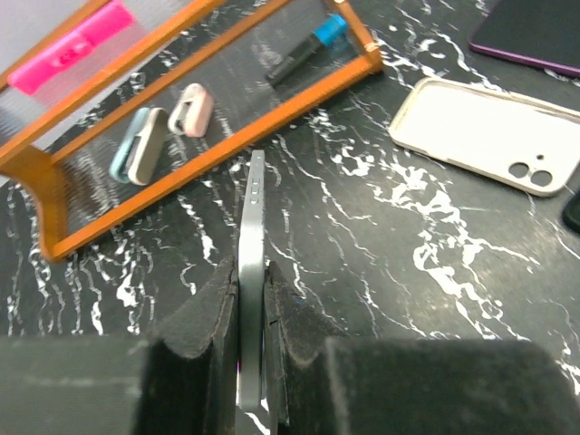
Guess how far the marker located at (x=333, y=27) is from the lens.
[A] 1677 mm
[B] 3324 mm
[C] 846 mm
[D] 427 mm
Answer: [D]
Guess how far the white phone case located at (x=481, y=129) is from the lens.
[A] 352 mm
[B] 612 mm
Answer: [A]
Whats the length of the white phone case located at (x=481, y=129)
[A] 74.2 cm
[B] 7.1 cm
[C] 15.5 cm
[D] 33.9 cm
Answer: [C]
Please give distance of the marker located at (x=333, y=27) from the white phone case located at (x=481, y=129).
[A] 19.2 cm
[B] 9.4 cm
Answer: [A]
